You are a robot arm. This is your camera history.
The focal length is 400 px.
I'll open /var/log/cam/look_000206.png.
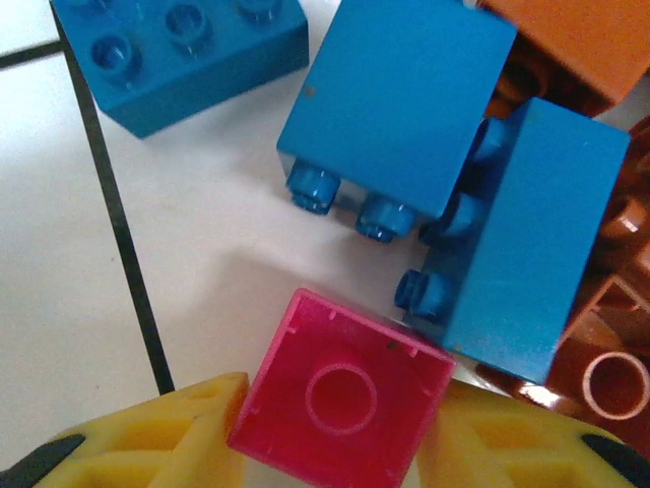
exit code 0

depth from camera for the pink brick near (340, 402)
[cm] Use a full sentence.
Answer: The camera sees the pink brick near (340, 402) at a depth of 7.3 centimeters.
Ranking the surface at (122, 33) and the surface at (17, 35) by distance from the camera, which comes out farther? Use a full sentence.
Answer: Given the surface at (122, 33) and the surface at (17, 35), the farther one from the lens is the surface at (17, 35).
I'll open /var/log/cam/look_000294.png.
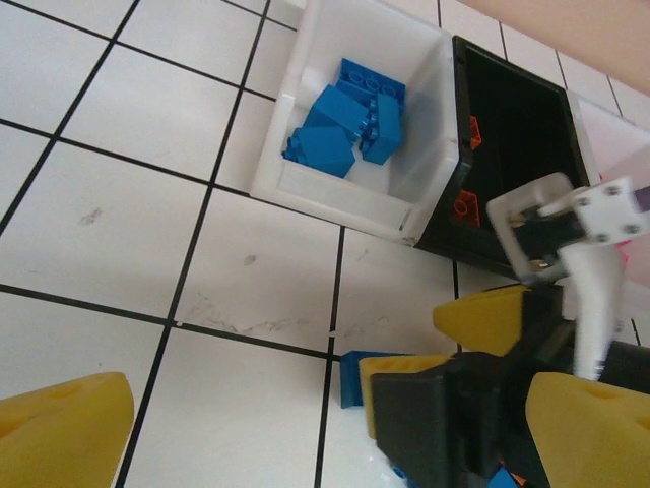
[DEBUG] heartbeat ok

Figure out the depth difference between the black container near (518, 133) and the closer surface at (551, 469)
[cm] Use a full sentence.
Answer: The camera's distance to the black container near (518, 133) is greater than its distance to the surface at (551, 469) by 30.3 centimeters.
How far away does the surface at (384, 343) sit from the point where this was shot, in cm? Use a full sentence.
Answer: Along the camera's viewing axis, the surface at (384, 343) is 27.3 centimeters out.
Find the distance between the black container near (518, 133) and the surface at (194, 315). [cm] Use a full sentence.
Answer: The actual distance between the black container near (518, 133) and the surface at (194, 315) is close to 34.1 centimeters.
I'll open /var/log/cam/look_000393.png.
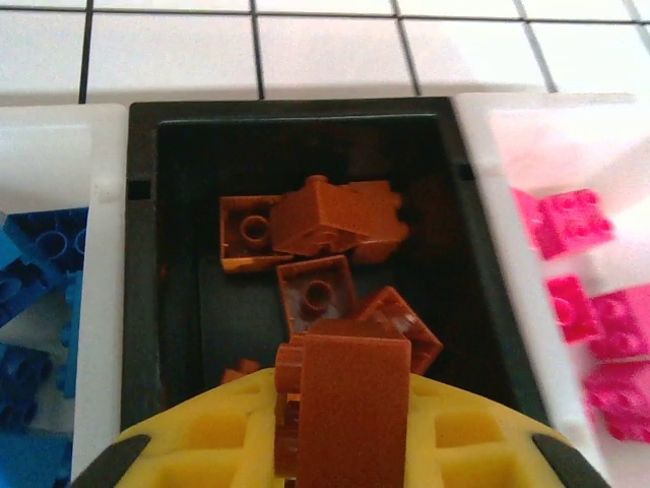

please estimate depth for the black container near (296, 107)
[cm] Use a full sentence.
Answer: In this image, the depth of the black container near (296, 107) is roughly 14.4 centimeters.
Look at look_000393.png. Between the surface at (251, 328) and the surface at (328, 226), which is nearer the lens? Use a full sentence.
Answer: Of the surface at (328, 226) and the surface at (251, 328), the camera is closer to the surface at (328, 226).
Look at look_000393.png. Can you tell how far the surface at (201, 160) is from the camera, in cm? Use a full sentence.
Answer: The range from the camera to the surface at (201, 160) is 14.8 centimeters.
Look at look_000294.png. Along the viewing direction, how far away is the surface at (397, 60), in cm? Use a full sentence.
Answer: The depth at the surface at (397, 60) is 34.6 centimeters.
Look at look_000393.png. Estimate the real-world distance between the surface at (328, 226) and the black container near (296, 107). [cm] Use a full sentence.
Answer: Measured in 3D, the distance from the surface at (328, 226) to the black container near (296, 107) is 4.5 centimeters.
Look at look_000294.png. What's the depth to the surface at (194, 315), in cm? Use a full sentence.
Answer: Relative to the camera, the surface at (194, 315) sits at a depth of 23.6 centimeters.
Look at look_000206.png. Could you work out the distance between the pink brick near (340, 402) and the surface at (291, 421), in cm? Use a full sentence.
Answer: Taking depth into account, the pink brick near (340, 402) and the surface at (291, 421) are 1.0 centimeters apart.
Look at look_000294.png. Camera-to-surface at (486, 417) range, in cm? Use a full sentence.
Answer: The surface at (486, 417) appears at a camera distance of 14.3 centimeters.
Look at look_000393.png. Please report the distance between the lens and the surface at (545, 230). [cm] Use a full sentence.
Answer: The camera sees the surface at (545, 230) at a depth of 21.7 centimeters.
